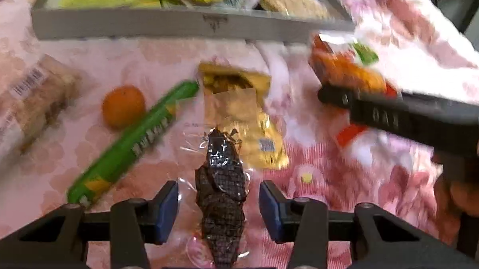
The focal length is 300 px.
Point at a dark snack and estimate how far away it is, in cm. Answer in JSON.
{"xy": [221, 199], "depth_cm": 14.1}
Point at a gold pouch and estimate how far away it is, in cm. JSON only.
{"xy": [241, 111], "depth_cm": 23.4}
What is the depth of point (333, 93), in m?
0.23
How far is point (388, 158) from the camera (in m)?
0.24
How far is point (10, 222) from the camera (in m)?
0.14
